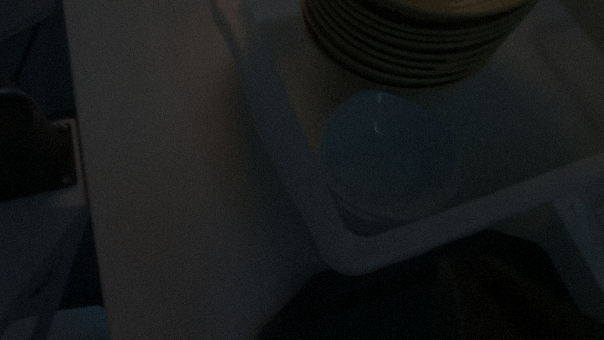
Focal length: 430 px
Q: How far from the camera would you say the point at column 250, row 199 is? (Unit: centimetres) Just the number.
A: 45.6
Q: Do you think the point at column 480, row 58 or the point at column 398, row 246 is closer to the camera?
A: point at column 398, row 246
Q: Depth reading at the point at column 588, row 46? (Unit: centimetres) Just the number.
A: 57.3
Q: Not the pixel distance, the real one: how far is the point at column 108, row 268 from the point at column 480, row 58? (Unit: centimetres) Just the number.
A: 40.2
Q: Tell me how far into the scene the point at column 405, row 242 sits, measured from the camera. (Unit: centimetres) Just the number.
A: 29.1
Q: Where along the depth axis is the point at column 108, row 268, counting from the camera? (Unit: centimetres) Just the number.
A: 41.5
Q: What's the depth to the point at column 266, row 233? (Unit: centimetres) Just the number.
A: 44.1
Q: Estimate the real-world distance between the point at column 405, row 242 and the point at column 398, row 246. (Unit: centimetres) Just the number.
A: 0.5
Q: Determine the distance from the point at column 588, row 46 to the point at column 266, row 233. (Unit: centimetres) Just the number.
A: 49.5
